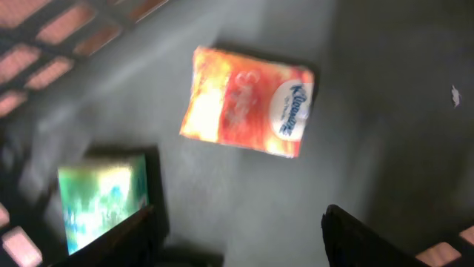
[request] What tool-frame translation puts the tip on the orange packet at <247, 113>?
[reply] Right 0.6 cm, up 2.2 cm, forward 5.7 cm.
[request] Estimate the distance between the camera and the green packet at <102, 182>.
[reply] 14.8 cm.
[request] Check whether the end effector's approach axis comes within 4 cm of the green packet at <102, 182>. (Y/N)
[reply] N.
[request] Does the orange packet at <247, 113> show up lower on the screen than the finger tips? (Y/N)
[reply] N.
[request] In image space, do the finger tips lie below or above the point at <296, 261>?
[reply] Above.
